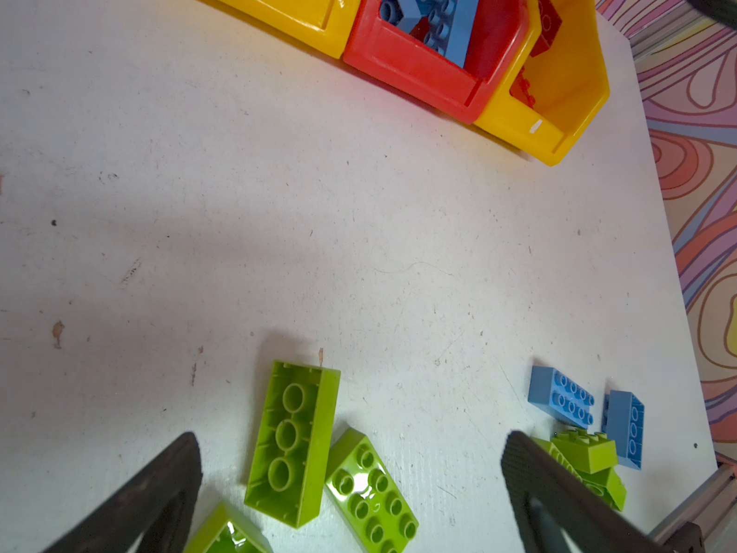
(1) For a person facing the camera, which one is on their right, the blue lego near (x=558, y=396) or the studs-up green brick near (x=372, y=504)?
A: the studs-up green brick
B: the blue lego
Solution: A
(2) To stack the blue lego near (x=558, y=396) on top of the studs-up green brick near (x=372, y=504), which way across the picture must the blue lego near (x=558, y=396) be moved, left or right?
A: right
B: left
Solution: B
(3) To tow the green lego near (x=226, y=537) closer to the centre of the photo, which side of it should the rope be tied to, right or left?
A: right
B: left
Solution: A
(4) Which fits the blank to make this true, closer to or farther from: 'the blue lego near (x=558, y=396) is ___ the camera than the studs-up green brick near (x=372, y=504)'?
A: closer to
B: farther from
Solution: B
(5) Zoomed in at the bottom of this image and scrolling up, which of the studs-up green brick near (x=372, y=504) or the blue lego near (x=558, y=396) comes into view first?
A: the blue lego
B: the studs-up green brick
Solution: B
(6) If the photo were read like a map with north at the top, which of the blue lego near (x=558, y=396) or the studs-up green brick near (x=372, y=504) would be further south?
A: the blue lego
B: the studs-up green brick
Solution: B
